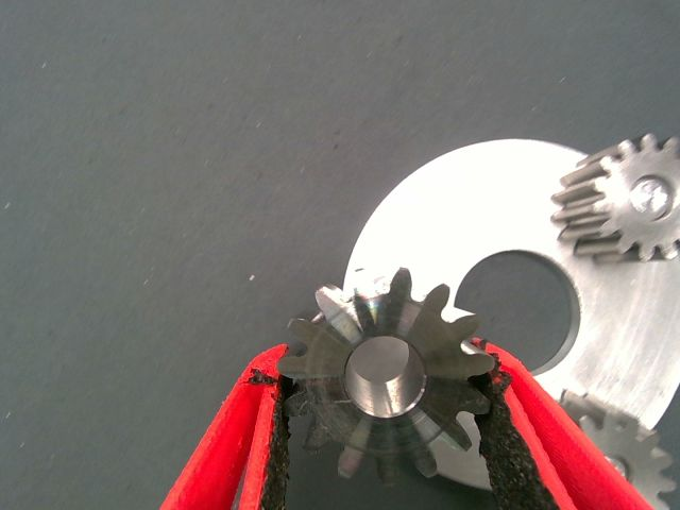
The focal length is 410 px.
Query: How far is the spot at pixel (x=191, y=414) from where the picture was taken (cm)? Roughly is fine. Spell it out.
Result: Sixteen centimetres
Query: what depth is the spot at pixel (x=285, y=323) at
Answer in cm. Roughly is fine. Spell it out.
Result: Sixteen centimetres
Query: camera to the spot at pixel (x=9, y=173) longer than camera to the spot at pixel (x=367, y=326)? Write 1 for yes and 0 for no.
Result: 1
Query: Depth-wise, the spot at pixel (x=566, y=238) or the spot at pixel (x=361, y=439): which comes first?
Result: The spot at pixel (x=361, y=439)
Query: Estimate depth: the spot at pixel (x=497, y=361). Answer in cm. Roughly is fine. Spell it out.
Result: Eight centimetres
